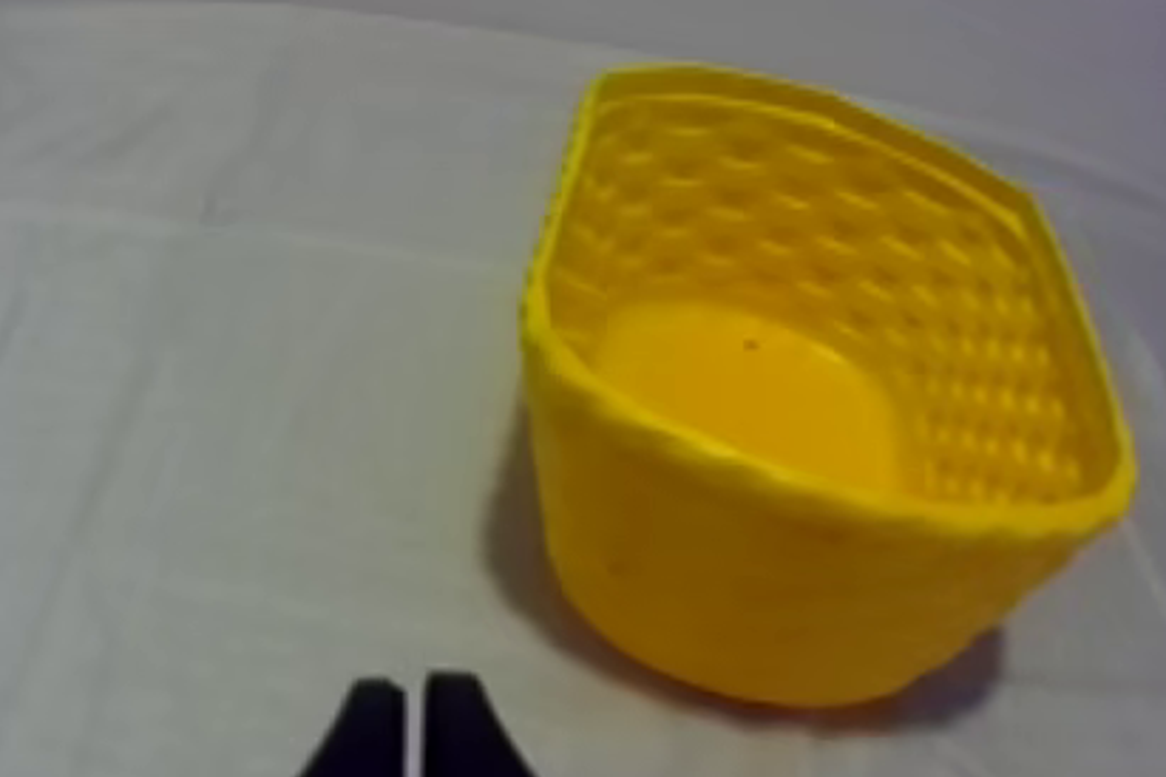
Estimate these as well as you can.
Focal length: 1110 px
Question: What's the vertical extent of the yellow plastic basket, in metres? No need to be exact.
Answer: Approx. 0.10 m

